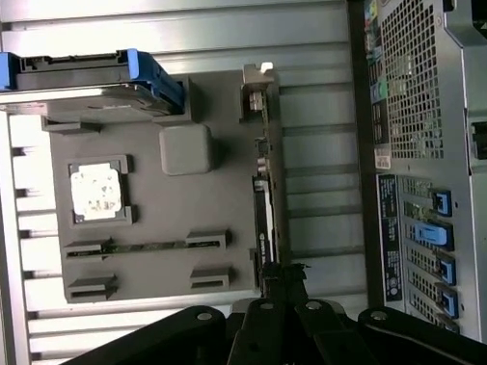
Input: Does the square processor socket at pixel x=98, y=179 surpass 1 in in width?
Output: yes
